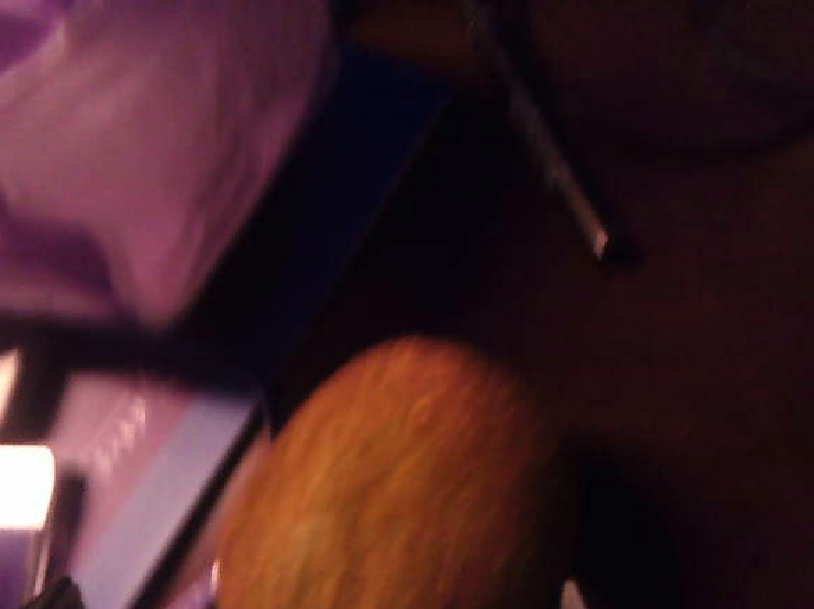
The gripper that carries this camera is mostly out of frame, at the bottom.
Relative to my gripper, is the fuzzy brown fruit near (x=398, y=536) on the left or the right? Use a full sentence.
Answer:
To center on the fuzzy brown fruit near (x=398, y=536), the arm must translate right.
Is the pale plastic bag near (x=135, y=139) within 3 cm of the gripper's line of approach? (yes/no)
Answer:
No
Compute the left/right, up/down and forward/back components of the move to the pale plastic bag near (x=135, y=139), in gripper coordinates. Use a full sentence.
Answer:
The TCP reaches the pale plastic bag near (x=135, y=139) after a tool-frame translation of 3.5 cm left, 5.5 cm up and 5.1 cm forward.
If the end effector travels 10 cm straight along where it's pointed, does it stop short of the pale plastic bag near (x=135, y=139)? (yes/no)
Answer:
No
